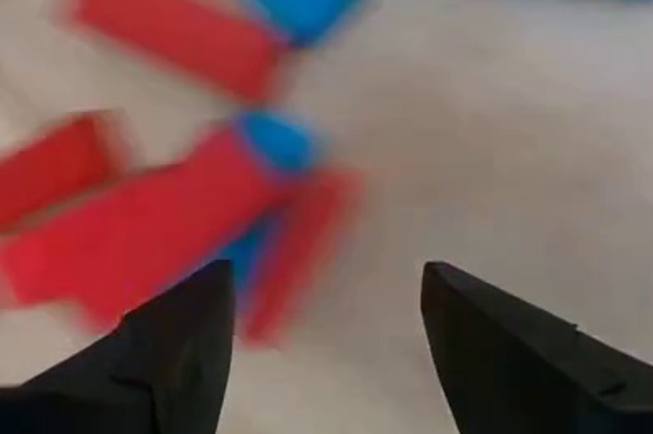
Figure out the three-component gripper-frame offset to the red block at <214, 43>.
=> 3.3cm to the left, 3.9cm up and 8.0cm forward
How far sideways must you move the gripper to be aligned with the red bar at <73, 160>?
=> 8.9cm to the left
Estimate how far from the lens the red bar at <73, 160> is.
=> 19.5cm
